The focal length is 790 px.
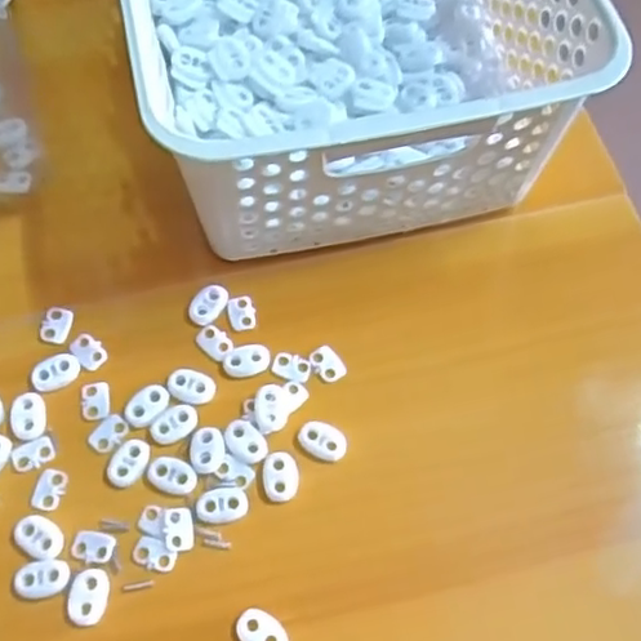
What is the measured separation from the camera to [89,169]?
438 millimetres

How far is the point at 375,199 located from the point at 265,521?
15.6 cm

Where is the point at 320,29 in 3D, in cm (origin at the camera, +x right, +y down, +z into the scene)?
(0.0, -15.3, 41.6)

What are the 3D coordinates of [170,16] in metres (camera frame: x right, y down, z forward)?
(-0.078, -0.159, 0.416)

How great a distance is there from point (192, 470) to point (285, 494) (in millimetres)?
44

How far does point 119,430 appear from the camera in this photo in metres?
0.37

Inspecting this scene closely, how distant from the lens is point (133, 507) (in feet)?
1.17

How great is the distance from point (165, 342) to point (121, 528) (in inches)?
3.60

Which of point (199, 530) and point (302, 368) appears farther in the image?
point (302, 368)

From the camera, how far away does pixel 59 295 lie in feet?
1.34

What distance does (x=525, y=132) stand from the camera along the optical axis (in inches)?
14.08

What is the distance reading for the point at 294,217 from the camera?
37.7 centimetres

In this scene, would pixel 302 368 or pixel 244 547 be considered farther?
pixel 302 368

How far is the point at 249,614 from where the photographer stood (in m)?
0.34

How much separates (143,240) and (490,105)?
0.655 ft

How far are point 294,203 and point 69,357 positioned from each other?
0.13m

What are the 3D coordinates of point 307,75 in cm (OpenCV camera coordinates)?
(-0.7, -12.5, 40.5)

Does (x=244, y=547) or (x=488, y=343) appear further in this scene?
(x=488, y=343)

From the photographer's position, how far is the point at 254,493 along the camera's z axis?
36.0 centimetres

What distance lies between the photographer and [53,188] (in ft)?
1.42

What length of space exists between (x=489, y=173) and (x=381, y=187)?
5.8cm
